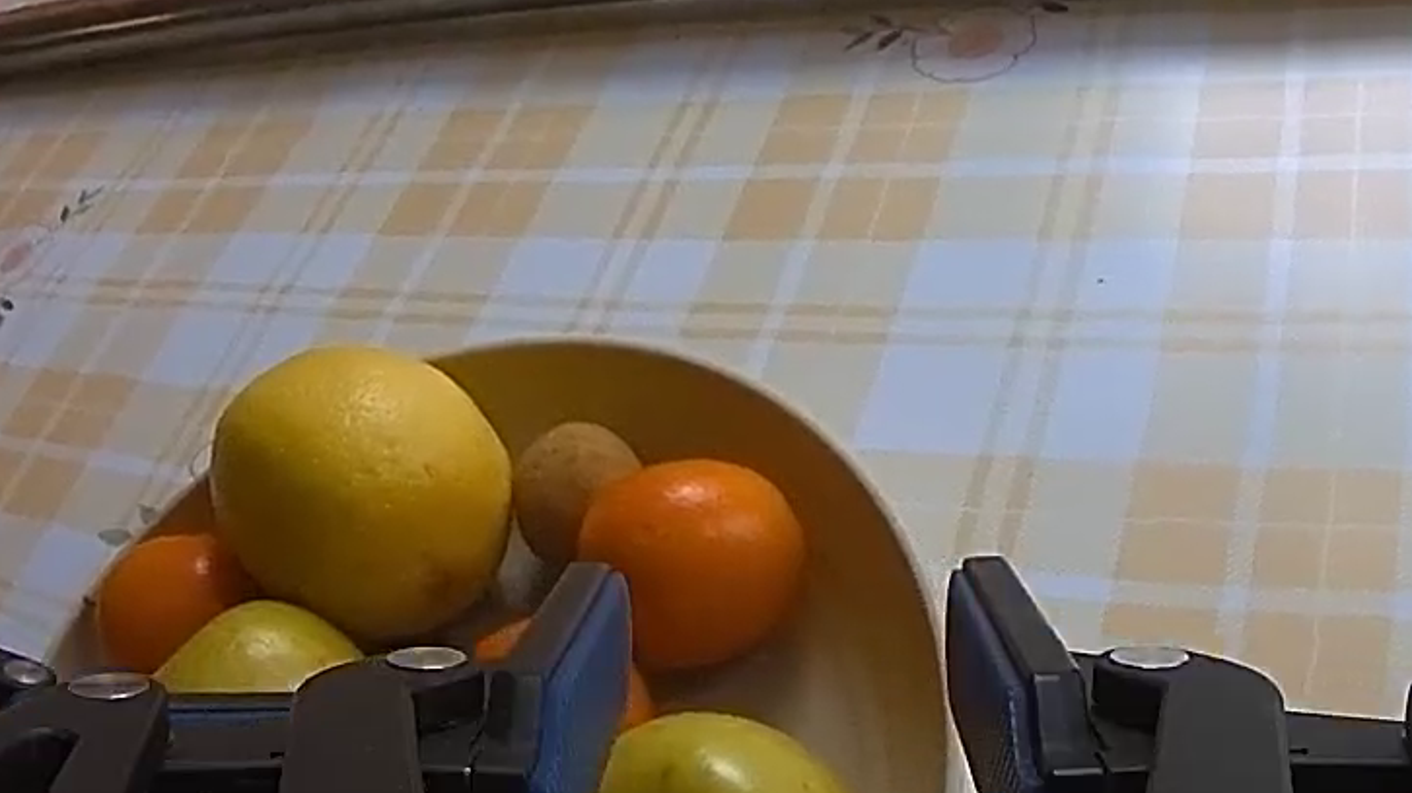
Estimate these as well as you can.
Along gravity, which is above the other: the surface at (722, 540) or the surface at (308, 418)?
the surface at (308, 418)
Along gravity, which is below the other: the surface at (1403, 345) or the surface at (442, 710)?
the surface at (1403, 345)
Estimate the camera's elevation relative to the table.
approx. 215 mm
